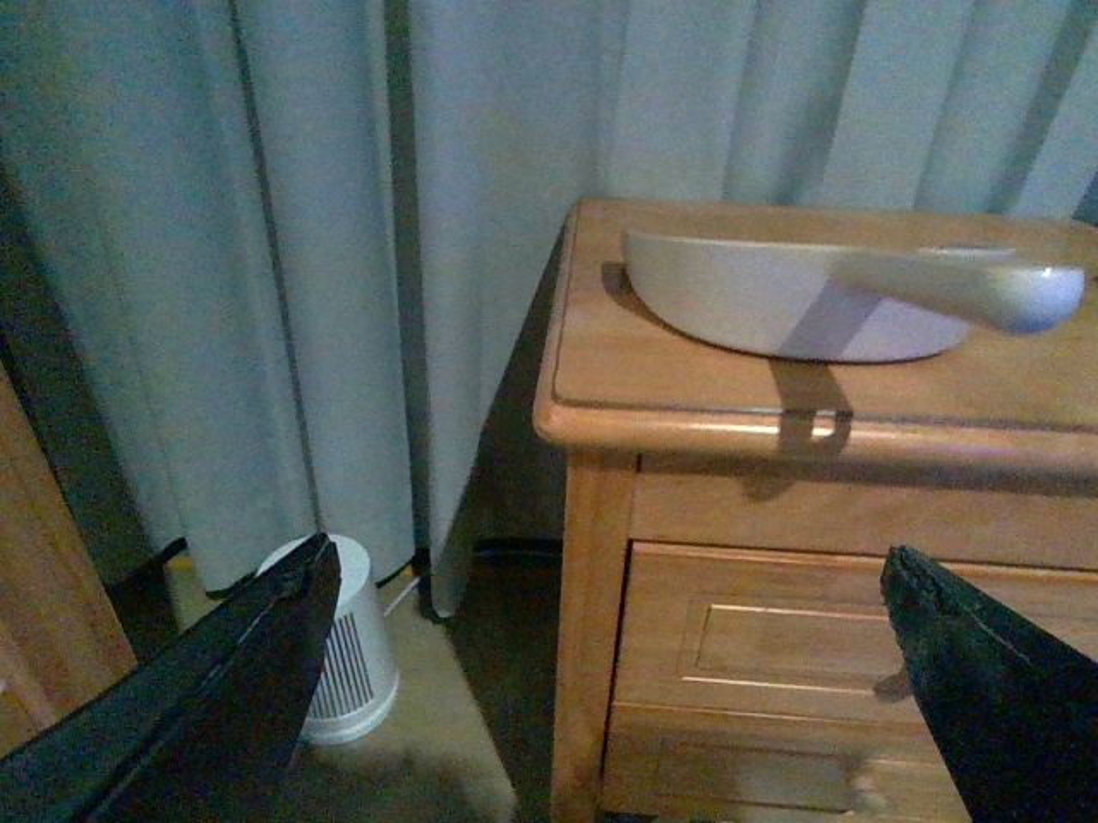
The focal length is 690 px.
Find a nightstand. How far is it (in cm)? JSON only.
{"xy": [687, 395], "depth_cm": 33.1}
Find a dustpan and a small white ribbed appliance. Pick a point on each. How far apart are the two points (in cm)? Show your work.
Dustpan: at (772, 309), depth ~ 33.8 cm
Small white ribbed appliance: at (345, 643), depth ~ 66.5 cm
Offset across the image ~ 41.2 cm
Depth offset = 66.5 - 33.8 = 32.7 cm
Straight-line distance = sqrt(offset across the image**2 + depth offset**2) = sqrt(41.2**2 + 32.7**2) = 52.6 cm
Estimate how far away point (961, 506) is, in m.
0.34
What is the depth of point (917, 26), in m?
0.54
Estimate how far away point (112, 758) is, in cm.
6.2
